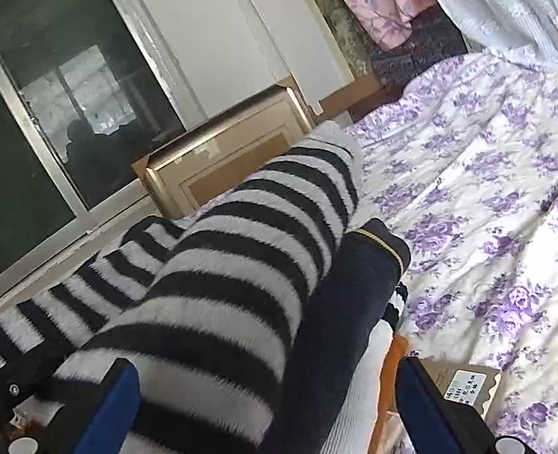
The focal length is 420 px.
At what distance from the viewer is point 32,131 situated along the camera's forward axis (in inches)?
56.54

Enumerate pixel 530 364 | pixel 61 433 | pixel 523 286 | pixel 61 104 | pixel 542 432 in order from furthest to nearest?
pixel 61 104 > pixel 523 286 > pixel 530 364 > pixel 542 432 > pixel 61 433

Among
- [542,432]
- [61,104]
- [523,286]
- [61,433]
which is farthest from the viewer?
[61,104]

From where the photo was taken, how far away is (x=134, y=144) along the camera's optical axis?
5.233ft

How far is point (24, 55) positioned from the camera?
1321 mm

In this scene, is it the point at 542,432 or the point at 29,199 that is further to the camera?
the point at 29,199

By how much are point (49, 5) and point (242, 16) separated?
30.07 inches

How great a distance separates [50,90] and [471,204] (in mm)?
1569

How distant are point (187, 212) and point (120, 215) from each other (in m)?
0.309

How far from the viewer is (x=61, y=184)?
154.9 centimetres

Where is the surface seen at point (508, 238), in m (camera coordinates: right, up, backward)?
(0.227, -0.009, -0.368)

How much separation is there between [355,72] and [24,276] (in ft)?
5.459

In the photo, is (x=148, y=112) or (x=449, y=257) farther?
(x=148, y=112)

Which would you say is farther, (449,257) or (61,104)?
(61,104)

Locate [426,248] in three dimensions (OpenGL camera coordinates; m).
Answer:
(0.157, -0.021, -0.427)

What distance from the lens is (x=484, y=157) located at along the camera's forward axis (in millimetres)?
543

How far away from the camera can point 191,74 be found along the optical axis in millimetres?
1468

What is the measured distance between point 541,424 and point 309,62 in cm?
152.6

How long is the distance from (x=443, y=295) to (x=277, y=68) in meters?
1.340

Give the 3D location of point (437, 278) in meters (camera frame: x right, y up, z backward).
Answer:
(0.152, -0.047, -0.378)

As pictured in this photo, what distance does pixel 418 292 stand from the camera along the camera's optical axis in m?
0.376

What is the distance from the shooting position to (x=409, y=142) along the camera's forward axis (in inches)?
28.51

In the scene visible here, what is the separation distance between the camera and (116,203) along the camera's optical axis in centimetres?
164.1
